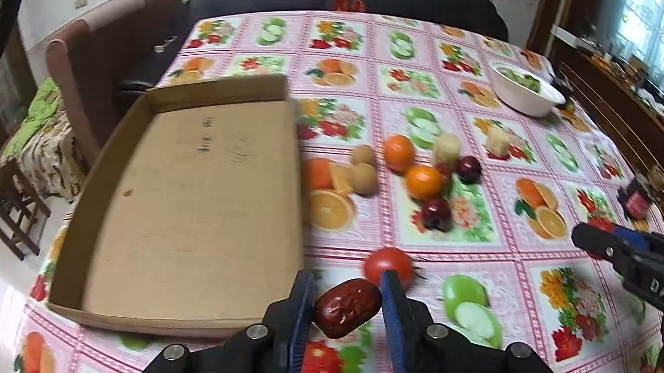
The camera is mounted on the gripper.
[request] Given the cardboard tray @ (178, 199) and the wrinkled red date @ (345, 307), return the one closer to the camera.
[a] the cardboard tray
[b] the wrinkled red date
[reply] b
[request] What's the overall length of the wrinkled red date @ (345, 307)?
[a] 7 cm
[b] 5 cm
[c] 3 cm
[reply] c
